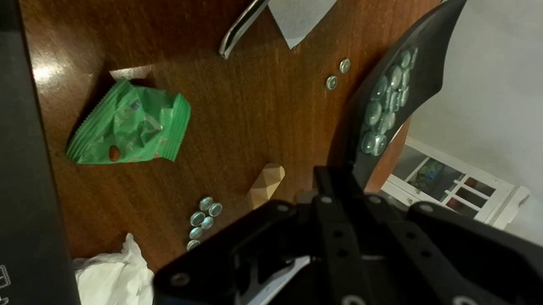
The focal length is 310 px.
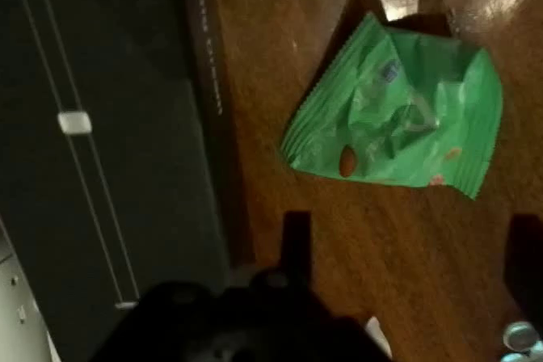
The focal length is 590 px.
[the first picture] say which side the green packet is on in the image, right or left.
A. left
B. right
A.
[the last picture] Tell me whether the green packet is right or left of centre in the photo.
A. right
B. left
A.
